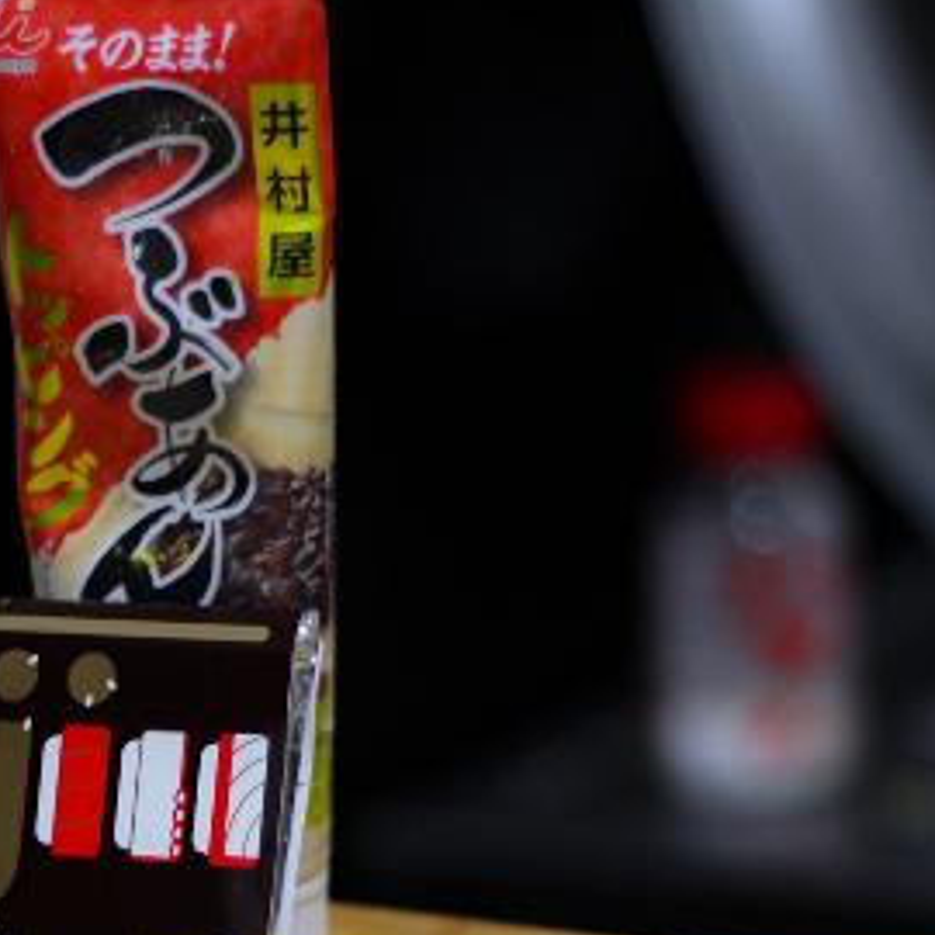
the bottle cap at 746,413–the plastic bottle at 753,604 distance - 54 millimeters
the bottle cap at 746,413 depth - 1176 millimeters
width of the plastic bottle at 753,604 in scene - 53 millimeters
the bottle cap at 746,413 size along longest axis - 38 millimeters
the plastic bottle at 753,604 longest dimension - 116 millimeters
